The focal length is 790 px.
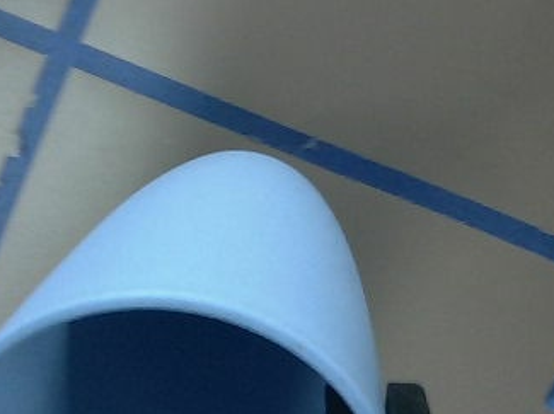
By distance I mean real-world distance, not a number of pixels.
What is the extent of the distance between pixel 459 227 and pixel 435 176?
0.075 ft

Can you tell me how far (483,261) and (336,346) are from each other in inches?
7.16

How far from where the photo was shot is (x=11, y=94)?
29.4cm

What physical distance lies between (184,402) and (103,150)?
0.120m

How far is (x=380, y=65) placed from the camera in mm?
290

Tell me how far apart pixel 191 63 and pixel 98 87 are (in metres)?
0.036

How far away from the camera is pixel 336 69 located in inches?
11.42

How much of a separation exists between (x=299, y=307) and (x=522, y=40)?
0.603 feet

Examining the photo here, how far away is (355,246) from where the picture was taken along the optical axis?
12.15 inches

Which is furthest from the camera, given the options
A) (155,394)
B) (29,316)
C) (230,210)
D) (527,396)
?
(527,396)

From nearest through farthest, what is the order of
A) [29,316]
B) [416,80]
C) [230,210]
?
[29,316] < [230,210] < [416,80]

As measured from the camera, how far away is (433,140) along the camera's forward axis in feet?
0.974

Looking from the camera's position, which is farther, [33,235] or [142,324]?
[33,235]

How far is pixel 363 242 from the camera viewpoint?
308 mm

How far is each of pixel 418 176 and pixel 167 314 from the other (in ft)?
0.384

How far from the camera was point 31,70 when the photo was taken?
11.48 inches

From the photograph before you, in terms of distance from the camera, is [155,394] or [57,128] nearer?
[155,394]

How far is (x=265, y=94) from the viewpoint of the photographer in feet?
0.961

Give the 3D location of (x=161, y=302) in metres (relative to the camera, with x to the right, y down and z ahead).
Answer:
(-0.020, 0.016, 0.137)

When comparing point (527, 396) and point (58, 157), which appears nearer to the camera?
point (58, 157)

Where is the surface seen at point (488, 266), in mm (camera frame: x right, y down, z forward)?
(83, 23, 310)

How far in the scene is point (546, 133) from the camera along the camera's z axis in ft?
0.970

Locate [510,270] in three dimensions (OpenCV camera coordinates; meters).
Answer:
(0.092, 0.025, 0.310)
